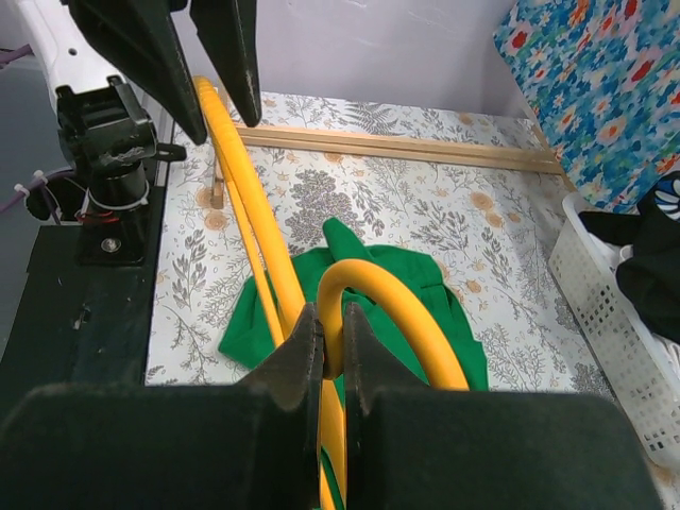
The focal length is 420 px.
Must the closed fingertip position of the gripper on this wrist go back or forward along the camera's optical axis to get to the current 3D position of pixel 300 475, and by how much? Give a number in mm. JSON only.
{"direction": "back", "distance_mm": 88}

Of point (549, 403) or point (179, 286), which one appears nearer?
point (549, 403)

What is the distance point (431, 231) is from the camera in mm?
588

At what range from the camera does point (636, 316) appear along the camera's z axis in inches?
16.56

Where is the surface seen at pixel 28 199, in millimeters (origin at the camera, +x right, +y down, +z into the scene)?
(-351, -68, 463)

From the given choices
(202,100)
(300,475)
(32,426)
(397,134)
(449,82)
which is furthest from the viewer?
(449,82)

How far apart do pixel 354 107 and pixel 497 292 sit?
0.408 metres

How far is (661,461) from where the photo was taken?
0.428m

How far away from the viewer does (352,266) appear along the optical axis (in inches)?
3.92

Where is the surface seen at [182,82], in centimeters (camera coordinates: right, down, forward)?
(-7.4, -8.3, 19.4)

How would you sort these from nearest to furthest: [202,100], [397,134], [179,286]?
[202,100] → [179,286] → [397,134]

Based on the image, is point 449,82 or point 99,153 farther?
point 449,82

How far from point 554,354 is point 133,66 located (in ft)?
1.692

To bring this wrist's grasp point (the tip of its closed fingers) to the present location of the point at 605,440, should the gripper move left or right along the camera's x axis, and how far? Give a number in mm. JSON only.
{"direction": "right", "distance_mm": 22}

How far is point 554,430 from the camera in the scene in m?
0.032

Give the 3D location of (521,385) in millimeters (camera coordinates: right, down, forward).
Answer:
(204, 142, 469)

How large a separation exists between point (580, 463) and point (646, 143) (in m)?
0.512

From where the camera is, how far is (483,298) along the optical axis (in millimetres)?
534

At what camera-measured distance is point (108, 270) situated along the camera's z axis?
1.474ft

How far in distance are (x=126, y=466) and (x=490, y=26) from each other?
85.7 cm

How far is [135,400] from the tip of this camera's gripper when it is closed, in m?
0.116

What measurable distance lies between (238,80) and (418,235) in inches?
15.61

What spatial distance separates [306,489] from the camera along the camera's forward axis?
69 millimetres

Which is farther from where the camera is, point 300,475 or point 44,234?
point 44,234

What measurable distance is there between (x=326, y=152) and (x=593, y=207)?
1.238 feet

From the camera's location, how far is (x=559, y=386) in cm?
47.8

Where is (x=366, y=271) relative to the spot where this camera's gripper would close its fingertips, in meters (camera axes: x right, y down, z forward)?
(0.007, -0.016, -0.054)
